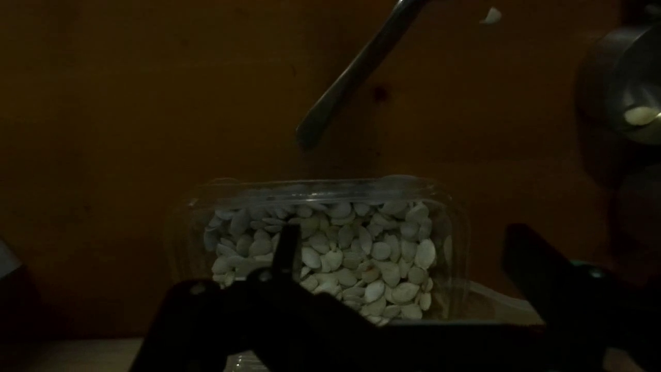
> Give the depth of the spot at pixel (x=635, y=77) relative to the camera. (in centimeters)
About 22.7 centimeters.
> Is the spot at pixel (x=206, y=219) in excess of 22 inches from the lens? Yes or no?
No.
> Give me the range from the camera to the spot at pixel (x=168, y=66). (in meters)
About 0.255 meters.
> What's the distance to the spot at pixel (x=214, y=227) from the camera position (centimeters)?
About 27.8 centimeters.
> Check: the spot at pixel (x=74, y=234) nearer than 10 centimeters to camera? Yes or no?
No.
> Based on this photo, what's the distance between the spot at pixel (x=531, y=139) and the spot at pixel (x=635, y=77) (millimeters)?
About 65 millimeters.
